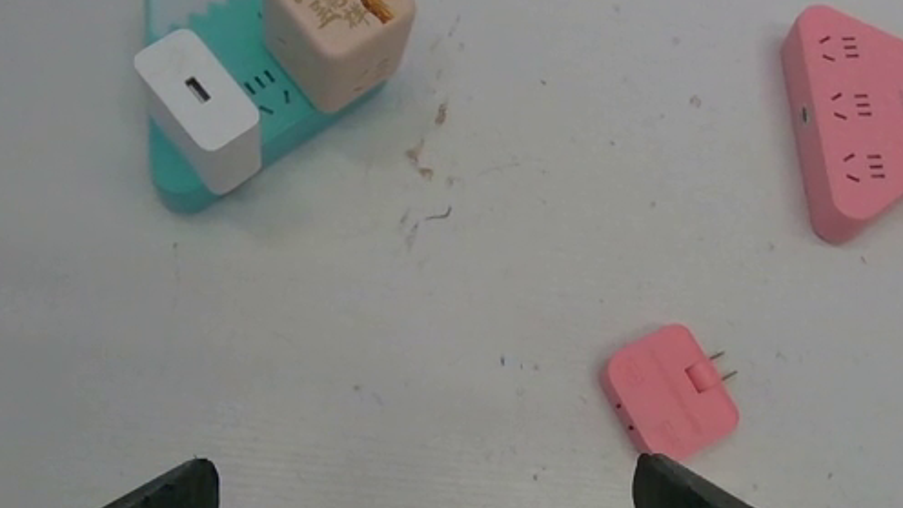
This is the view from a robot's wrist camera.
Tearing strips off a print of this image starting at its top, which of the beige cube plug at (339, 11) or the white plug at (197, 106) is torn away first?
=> the beige cube plug
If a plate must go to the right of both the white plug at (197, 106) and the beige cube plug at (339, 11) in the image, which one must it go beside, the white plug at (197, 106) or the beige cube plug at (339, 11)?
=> the beige cube plug
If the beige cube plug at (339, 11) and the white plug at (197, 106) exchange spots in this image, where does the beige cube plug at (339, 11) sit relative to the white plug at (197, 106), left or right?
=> left
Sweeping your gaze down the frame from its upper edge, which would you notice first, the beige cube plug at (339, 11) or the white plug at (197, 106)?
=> the beige cube plug
